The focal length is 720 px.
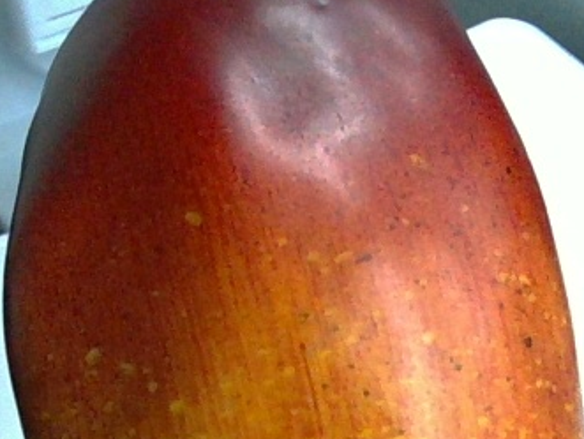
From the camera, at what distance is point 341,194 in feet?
0.211

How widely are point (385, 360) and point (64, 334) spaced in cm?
2.9

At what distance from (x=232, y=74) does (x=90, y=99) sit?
0.048ft

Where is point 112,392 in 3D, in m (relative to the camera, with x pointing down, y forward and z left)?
(0.015, 0.061, 0.016)

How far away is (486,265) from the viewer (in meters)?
0.067

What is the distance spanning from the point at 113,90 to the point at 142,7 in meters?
0.011

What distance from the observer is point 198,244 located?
0.062 metres

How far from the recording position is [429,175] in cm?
6.8

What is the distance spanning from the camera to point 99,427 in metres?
0.061

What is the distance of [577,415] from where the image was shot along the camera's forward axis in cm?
7.0

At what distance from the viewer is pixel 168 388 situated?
6.0 centimetres

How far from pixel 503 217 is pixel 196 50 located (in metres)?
0.033

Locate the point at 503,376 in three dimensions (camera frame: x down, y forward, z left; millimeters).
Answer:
(14, 64, -19)

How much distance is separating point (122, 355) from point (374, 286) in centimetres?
2.3

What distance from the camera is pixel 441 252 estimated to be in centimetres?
6.5

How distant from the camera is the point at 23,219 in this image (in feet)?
0.232

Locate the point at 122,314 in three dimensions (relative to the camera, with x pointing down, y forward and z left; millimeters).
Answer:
(9, 62, 15)
